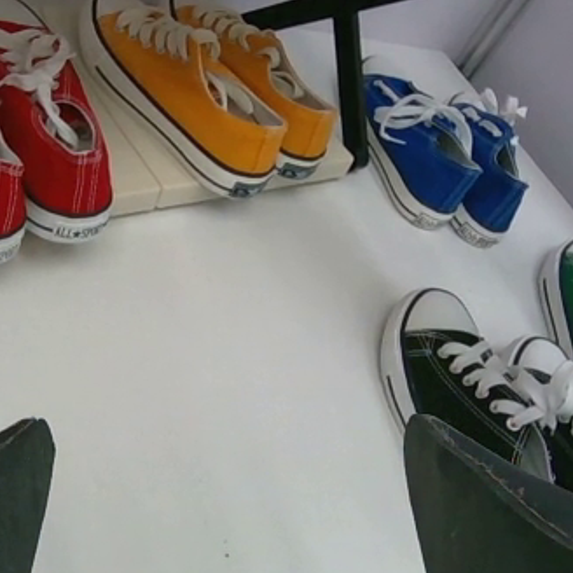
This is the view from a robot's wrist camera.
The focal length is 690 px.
- Coming at the black shoe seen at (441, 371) from the side opposite the gripper: is that from the right or left in the image?
[a] right
[b] left
- a
- From the camera's view, which way, right or left, would the gripper need to slide to meet the black shoe?
[a] right
[b] left
- a
